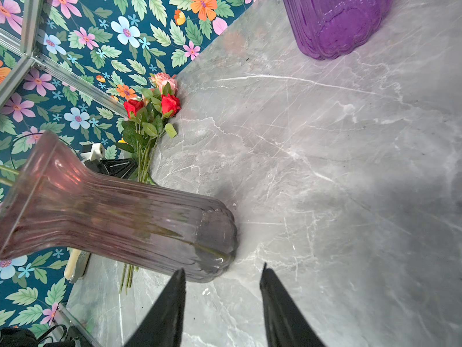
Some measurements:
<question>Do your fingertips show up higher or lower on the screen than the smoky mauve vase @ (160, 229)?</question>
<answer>In the photo, the fingertips appear lower than the smoky mauve vase @ (160, 229).</answer>
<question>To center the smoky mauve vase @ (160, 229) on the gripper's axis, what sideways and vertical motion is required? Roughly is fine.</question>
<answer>You'd move 6 cm left and 5 cm down.</answer>
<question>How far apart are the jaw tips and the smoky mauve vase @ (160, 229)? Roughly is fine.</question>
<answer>11 cm in a straight line.</answer>
